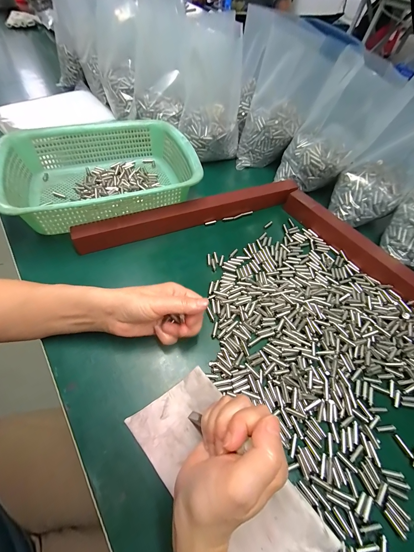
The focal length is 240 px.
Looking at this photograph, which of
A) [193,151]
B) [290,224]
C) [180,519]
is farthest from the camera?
[290,224]

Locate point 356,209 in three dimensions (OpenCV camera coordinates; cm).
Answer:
(25.4, -11.7, 40.5)

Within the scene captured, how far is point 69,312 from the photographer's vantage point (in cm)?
25.4

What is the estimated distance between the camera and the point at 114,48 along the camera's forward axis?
0.502 m

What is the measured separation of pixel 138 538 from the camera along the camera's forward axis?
0.205m

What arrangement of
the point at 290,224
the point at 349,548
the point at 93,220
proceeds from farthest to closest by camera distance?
the point at 290,224 → the point at 93,220 → the point at 349,548

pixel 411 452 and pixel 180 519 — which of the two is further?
pixel 411 452

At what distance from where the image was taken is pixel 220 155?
0.500 metres

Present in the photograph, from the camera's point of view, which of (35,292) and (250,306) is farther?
(250,306)

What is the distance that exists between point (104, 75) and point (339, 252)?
2.121 feet

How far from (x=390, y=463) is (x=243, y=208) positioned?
376mm

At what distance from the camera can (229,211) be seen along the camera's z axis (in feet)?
1.371

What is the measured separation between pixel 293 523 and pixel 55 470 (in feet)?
1.031

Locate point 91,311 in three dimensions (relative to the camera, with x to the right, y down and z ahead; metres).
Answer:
(-0.125, 0.037, 0.252)

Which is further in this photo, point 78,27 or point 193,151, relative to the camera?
point 78,27

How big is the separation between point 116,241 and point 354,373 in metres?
0.369

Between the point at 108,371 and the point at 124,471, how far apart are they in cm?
9.2

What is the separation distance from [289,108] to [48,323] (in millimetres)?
575

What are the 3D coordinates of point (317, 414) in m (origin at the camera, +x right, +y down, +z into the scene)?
(0.119, 0.148, 0.267)

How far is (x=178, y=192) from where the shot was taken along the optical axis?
1.213 ft

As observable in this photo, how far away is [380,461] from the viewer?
0.821 feet

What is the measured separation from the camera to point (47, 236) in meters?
0.347

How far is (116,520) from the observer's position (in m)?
0.209
